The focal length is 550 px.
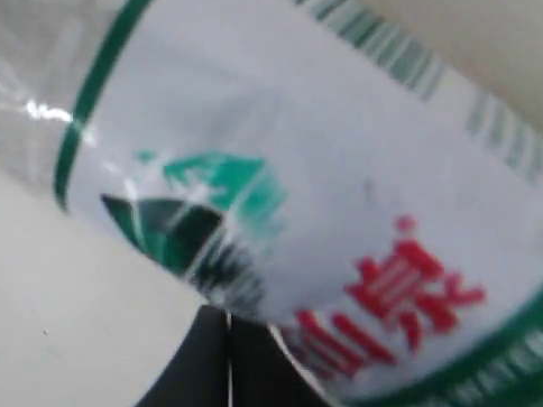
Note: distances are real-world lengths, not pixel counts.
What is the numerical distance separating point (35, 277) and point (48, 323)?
0.054 feet

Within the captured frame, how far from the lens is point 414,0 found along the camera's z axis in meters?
0.10

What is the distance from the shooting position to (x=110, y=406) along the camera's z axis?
7.11 inches

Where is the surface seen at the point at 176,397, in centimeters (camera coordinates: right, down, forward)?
(-1.4, 2.8, 7.9)

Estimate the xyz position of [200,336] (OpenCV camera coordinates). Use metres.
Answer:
(-0.013, 0.024, 0.098)

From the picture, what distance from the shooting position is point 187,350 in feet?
0.31

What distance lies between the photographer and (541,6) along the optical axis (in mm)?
92

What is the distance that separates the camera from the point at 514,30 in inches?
3.71

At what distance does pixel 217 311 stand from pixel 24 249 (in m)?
0.08

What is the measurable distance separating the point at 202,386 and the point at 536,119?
7.2 centimetres

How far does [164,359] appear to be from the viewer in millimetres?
165

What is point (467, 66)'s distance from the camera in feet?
0.33

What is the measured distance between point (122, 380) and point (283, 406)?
0.11 metres

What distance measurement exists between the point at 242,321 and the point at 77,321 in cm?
8.5

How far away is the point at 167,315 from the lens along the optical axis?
0.515ft

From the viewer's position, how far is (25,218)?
15.7 cm

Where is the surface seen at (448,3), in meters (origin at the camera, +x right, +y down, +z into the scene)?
(0.030, -0.034, 0.095)
